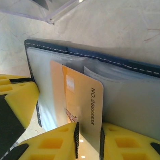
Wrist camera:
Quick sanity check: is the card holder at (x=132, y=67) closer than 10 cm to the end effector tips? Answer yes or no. Yes.
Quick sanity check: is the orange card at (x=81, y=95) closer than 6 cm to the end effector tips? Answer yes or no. Yes.
